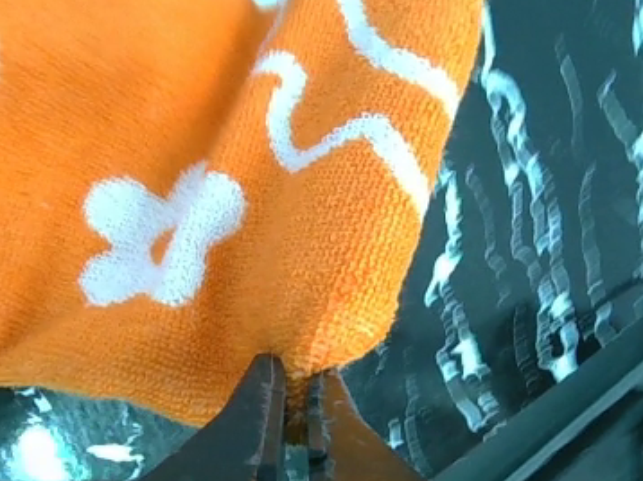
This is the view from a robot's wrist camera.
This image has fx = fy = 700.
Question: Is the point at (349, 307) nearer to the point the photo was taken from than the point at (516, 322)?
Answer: Yes.

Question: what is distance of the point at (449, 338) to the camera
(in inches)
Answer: 11.0

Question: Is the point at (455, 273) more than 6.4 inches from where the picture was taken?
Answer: Yes.

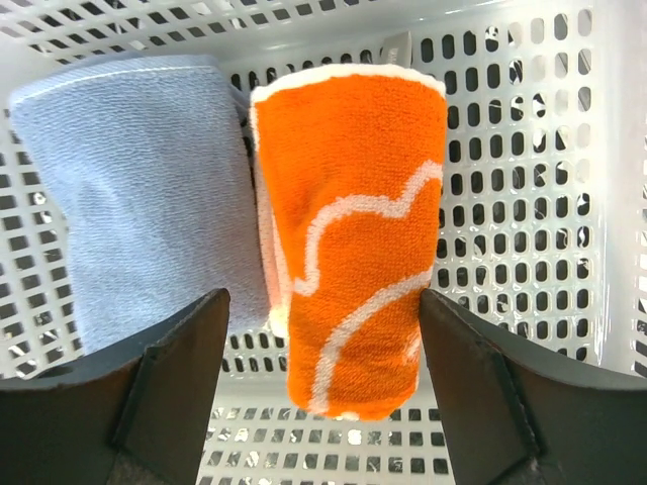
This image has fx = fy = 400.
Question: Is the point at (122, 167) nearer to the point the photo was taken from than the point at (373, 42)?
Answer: Yes.

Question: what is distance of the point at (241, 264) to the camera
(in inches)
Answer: 7.2

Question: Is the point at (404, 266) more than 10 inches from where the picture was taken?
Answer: No.

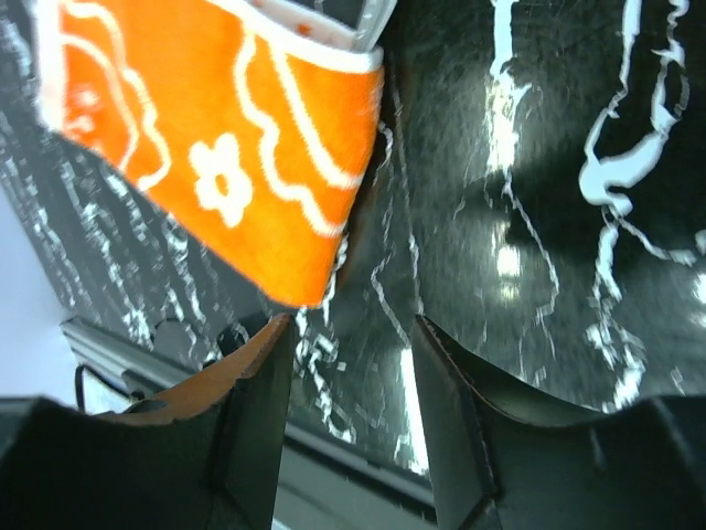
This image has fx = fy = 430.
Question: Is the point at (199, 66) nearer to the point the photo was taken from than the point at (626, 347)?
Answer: No.

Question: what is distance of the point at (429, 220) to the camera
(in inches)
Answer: 7.2

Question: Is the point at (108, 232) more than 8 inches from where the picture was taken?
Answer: Yes.

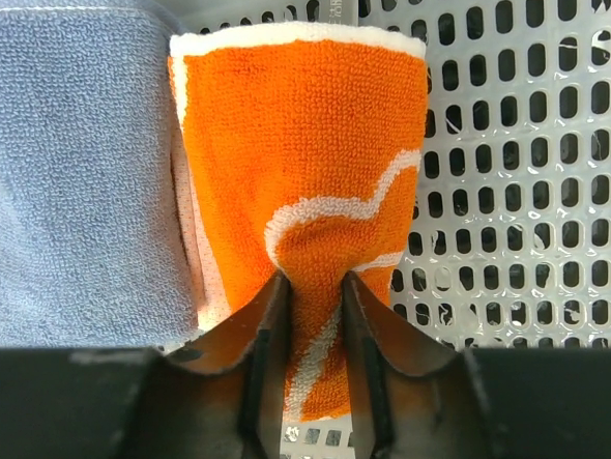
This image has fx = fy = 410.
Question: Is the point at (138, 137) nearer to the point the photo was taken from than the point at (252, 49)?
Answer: No.

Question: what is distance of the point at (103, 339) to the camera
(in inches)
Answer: 6.2

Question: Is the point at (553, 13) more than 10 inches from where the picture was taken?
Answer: No.

